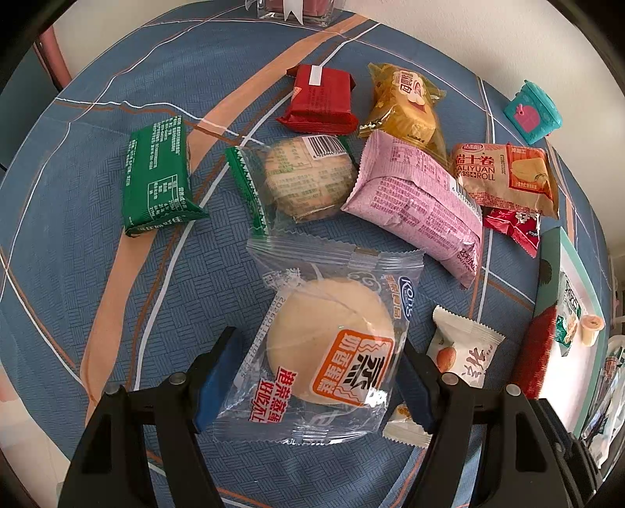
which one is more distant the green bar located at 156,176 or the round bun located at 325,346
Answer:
the green bar
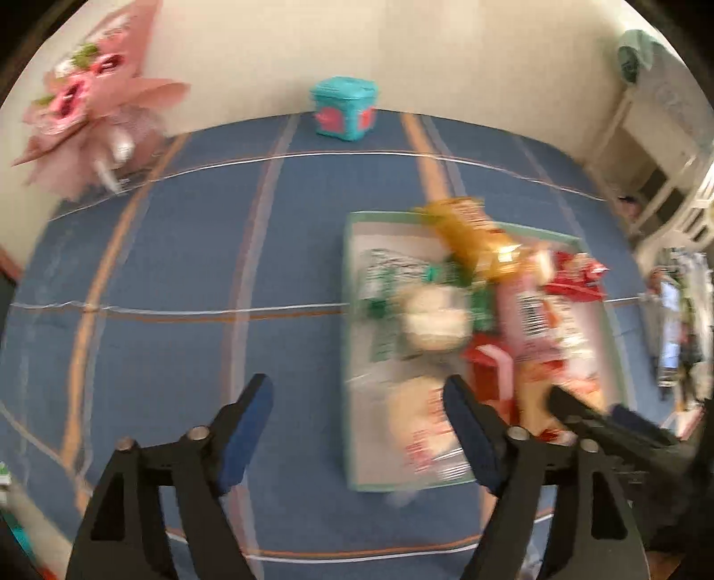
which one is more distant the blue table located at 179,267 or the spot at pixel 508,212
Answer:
the spot at pixel 508,212
